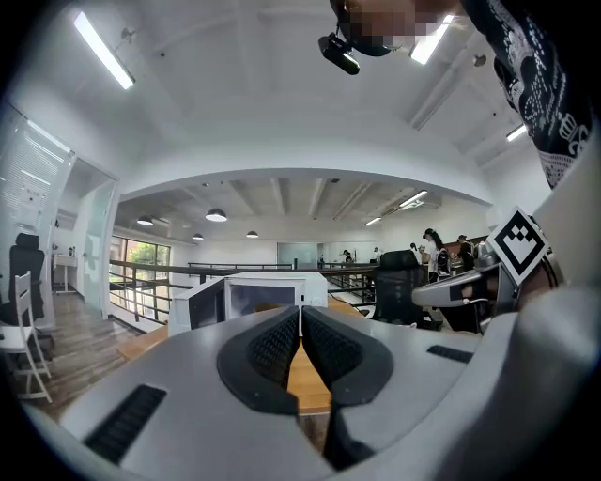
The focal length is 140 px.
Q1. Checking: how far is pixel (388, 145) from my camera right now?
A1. Roughly 1.74 m.

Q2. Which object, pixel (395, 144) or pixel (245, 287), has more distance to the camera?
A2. Pixel (395, 144).

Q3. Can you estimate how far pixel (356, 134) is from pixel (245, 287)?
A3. Roughly 2.37 m.

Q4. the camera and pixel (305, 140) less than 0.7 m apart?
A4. No.

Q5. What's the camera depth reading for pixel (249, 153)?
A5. Roughly 1.59 m.

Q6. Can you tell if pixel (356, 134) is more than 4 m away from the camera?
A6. No.

